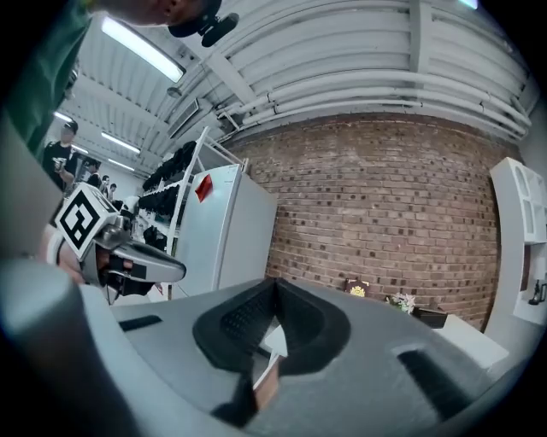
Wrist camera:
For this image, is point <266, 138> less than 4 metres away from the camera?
yes
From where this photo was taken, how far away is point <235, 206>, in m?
Roughly 0.704 metres.
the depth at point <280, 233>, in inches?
Maybe 45.1 inches.
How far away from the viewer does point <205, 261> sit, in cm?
I'd estimate 63.1 centimetres.
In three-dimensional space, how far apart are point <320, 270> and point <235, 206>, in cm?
Looks like 76.9 centimetres.
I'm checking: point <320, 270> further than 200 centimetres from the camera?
no
